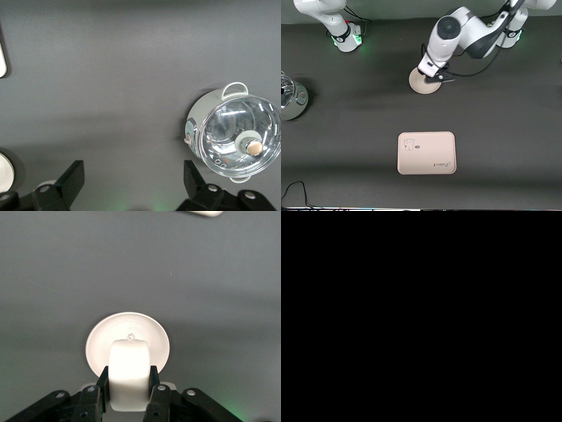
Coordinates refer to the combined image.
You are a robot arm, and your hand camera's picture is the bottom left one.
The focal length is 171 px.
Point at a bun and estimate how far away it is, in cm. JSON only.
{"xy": [129, 374], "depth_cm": 13.2}
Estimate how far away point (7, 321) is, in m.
0.380
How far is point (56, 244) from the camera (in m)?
0.344
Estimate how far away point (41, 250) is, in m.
0.344
